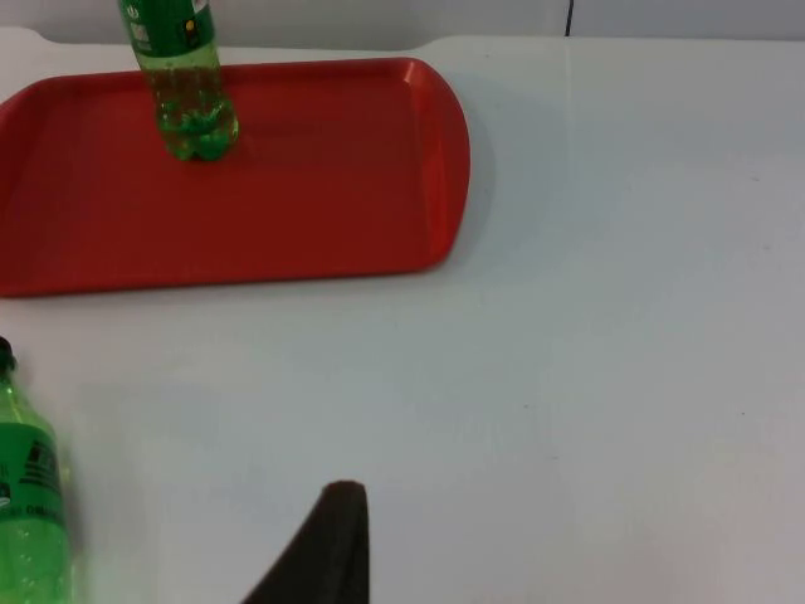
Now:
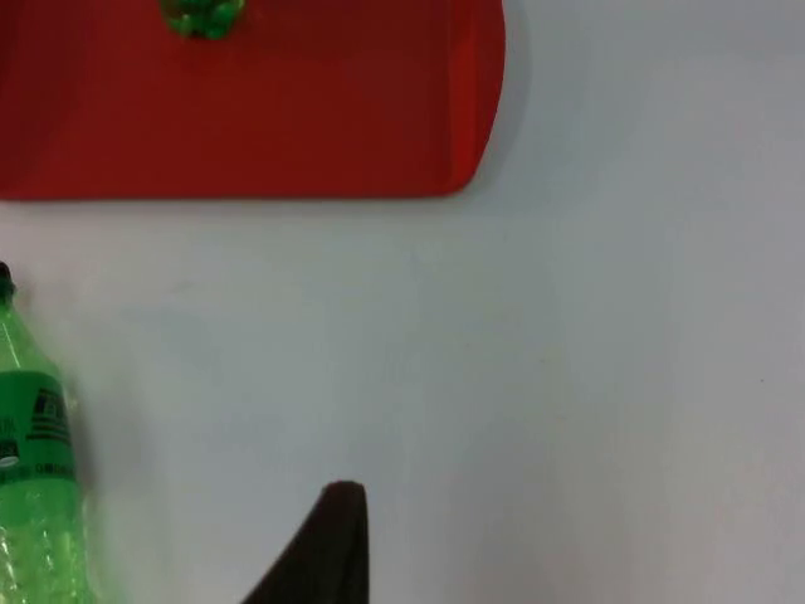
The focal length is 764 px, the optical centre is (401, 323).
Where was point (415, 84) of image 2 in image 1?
[392, 184]
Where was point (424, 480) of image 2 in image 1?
[420, 521]
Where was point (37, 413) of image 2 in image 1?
[30, 461]
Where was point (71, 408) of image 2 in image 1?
[63, 475]
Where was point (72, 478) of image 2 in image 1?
[61, 527]
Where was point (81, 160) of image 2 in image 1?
[84, 260]
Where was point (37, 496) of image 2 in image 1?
[26, 536]
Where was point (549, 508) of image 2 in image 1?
[549, 541]
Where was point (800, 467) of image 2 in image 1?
[797, 485]
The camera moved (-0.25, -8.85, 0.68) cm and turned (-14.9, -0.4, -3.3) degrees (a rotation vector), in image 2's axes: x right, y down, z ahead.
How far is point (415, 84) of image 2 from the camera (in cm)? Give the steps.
In image 1: (392, 184)
Lens distortion: small
Corrected for the turn = (392, 184) rotated by (14.9, 0.4, 3.3) degrees = (412, -37)
Shift in y = -37 - 84 = -121 px
Pixels from centre = -37 - 323 = -360 px
Depth = (focal length × move down - pixels from centre × move ahead) / shift = (764 × (-8.85) - (-360) × 0.68) / (-121) = (-6761.4 - (-244.8)) / (-121) = -6516.6 / (-121) = 53.9 cm
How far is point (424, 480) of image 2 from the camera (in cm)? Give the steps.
In image 1: (420, 521)
Lens distortion: small
Corrected for the turn = (420, 521) rotated by (14.9, 0.4, 3.3) degrees = (419, 319)
Shift in y = 319 - 480 = -161 px
Pixels from centre = 319 - 323 = -4 px
Depth = (focal length × move down - pixels from centre × move ahead) / shift = (764 × (-8.85) - (-4) × 0.68) / (-161) = (-6761.4 - (-2.72)) / (-161) = -6758.68 / (-161) = 42.0 cm
